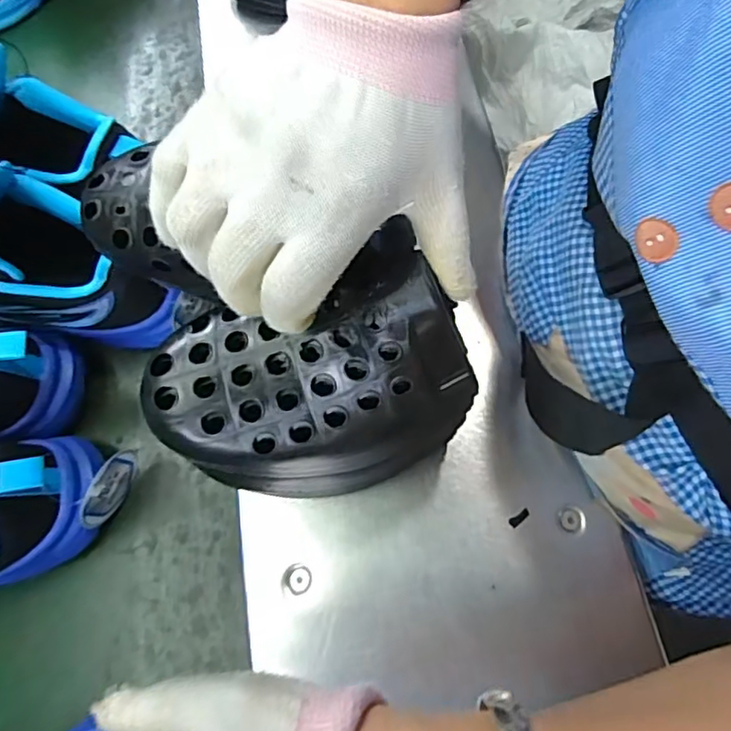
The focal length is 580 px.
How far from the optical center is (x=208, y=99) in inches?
8.02

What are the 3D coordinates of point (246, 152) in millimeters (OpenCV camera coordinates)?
(-40, -74, 194)

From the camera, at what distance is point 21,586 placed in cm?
43.7

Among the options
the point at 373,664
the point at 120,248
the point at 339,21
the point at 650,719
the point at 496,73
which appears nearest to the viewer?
the point at 339,21

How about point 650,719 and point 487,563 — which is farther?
point 487,563

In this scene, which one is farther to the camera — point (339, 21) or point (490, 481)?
point (490, 481)

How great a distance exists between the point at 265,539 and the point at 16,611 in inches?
6.68

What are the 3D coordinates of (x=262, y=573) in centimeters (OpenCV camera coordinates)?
(-6.0, 12.2, 39.7)

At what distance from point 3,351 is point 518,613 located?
340 millimetres

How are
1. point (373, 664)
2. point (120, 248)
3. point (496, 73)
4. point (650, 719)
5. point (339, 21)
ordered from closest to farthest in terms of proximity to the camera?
point (339, 21), point (650, 719), point (120, 248), point (373, 664), point (496, 73)

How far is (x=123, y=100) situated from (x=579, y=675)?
1.887ft

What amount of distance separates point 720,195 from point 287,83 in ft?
0.495

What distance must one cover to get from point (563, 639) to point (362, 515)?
138 mm

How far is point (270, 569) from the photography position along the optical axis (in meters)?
0.396

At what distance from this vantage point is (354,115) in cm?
18.4

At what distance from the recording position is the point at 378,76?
0.600 ft

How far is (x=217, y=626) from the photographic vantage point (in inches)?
16.14

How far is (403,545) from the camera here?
15.23 inches

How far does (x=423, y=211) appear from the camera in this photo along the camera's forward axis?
21.9cm

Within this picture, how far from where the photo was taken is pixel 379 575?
385 millimetres

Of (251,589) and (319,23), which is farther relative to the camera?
(251,589)

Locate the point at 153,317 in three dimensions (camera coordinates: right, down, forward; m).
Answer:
(-0.145, -0.038, 0.425)

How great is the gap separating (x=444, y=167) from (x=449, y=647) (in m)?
0.285
